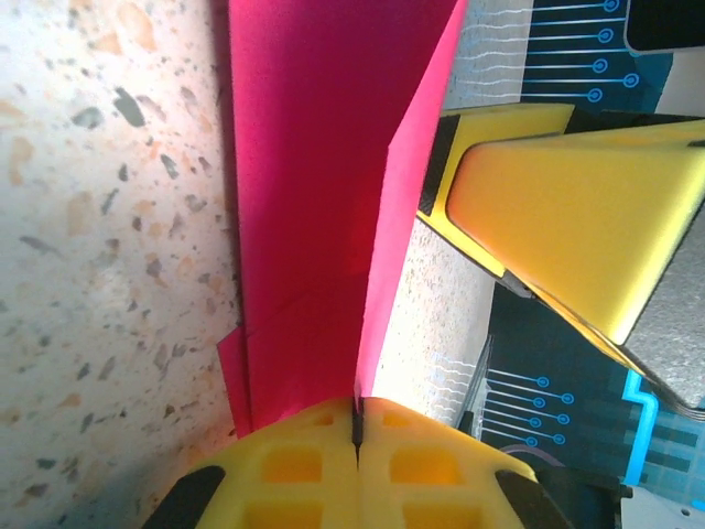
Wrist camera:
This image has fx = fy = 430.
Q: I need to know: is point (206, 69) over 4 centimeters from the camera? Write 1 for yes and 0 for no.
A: 1
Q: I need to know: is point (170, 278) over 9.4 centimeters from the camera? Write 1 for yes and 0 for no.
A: 0
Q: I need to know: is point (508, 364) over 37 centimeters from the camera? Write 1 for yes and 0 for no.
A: 1
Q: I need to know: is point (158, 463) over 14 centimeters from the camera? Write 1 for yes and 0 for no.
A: 0
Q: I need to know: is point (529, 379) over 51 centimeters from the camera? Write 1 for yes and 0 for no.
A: 1
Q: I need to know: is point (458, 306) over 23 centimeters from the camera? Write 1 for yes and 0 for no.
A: 1
